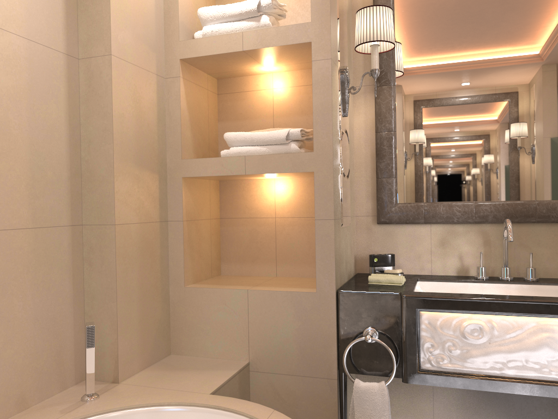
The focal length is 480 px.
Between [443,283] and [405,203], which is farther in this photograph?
[405,203]

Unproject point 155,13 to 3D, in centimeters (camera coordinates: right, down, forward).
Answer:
(-54, -85, 210)

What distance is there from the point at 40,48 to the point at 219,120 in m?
0.97

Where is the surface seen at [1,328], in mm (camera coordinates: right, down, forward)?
(-873, 373, 1522)

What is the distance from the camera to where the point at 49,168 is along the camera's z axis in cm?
172

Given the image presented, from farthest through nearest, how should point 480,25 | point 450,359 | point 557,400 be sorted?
point 480,25 → point 557,400 → point 450,359

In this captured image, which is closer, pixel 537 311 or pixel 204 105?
pixel 537 311

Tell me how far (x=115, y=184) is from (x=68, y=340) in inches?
23.8

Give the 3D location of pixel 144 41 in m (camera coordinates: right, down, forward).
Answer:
(-0.56, -0.70, 2.02)

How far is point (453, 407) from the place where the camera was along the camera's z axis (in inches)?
86.1

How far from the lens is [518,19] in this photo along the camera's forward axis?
7.00ft

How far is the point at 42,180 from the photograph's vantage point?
1.69 metres

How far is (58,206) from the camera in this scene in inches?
69.0

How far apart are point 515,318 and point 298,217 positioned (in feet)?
3.44

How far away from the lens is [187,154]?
2.20m

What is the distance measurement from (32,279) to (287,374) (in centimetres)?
105

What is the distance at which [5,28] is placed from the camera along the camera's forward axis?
1.55 meters

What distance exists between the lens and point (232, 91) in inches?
97.3

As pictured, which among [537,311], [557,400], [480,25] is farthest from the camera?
[480,25]

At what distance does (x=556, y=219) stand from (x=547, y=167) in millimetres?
230

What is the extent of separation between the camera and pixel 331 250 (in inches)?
76.1

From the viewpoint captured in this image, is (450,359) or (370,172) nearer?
(450,359)

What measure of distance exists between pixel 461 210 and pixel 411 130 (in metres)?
0.44
